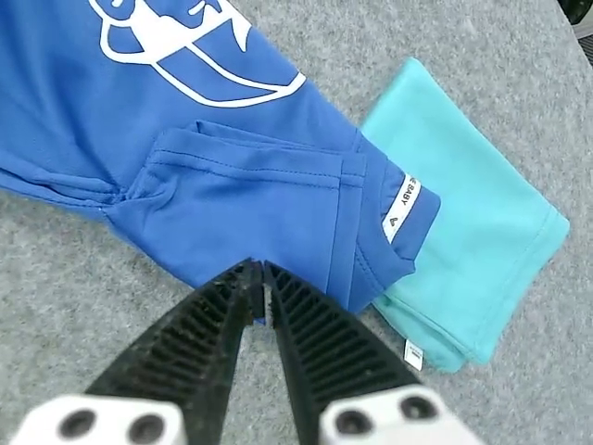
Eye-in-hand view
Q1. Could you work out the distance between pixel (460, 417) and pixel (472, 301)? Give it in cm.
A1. 9.3 centimeters

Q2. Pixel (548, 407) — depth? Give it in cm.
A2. 35.5 centimeters

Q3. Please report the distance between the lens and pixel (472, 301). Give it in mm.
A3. 283 millimeters

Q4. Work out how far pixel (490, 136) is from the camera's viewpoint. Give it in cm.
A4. 33.2 centimeters

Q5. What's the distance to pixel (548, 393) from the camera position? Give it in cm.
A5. 35.5 centimeters

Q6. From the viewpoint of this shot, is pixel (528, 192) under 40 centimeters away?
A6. yes

